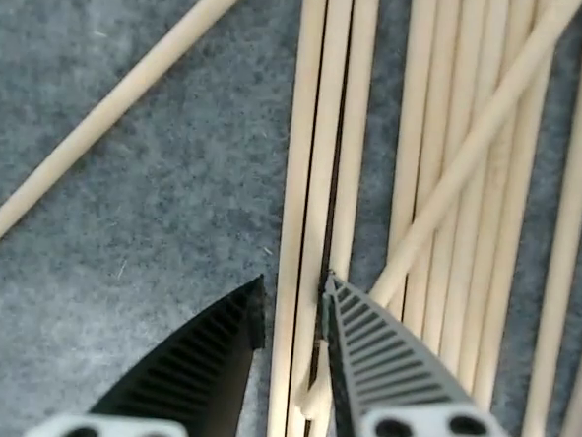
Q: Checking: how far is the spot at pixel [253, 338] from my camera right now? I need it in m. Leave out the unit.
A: 0.119
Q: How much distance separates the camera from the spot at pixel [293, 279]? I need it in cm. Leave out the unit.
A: 12.6
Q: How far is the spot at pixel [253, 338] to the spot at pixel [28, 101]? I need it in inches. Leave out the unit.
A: 3.4
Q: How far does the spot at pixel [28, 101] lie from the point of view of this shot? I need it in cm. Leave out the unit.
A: 11.8
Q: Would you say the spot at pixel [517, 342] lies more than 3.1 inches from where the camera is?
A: yes
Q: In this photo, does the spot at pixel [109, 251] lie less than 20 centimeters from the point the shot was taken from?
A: yes
